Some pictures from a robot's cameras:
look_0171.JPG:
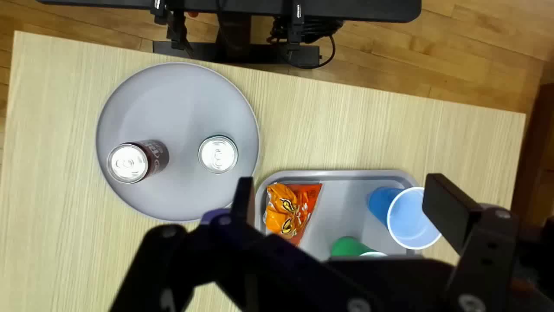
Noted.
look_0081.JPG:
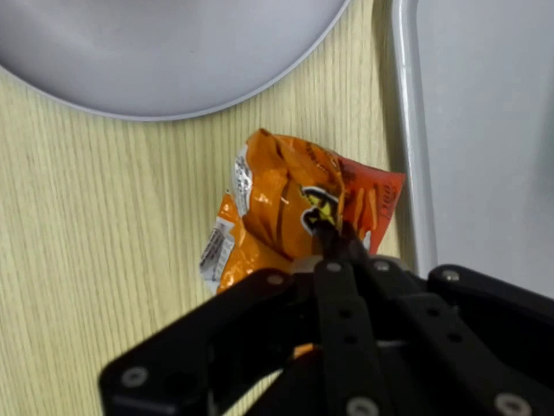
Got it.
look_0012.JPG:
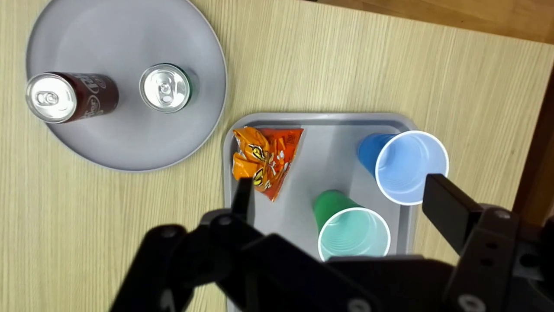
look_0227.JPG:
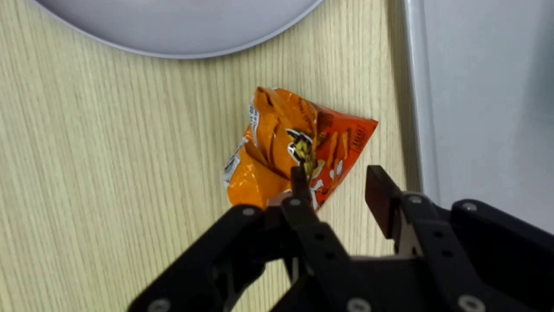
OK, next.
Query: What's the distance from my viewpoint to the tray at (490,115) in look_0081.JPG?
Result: 10.9 inches
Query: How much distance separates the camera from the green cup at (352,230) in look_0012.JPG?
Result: 18.5 inches
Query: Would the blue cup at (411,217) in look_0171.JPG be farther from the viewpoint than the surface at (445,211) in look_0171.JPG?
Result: yes
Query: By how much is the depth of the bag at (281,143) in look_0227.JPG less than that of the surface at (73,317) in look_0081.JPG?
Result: 4.2 inches
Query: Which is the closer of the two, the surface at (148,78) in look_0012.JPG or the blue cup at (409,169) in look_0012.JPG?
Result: the surface at (148,78) in look_0012.JPG
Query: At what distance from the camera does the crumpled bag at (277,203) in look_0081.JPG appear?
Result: 6.4 inches
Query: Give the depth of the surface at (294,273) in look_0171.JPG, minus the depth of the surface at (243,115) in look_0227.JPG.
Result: -6.0 inches
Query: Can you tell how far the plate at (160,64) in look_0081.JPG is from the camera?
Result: 9.8 inches
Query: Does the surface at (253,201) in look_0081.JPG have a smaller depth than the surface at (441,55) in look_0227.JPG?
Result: yes
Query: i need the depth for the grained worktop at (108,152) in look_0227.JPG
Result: 9.1 inches
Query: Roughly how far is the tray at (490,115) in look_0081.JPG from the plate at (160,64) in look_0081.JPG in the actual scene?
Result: 8.3 inches
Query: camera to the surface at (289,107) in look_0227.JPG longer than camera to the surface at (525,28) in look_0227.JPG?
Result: no
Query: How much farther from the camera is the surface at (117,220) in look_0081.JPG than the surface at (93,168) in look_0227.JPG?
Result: 1.5 inches
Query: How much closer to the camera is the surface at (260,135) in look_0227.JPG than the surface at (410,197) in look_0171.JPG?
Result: 13.9 inches
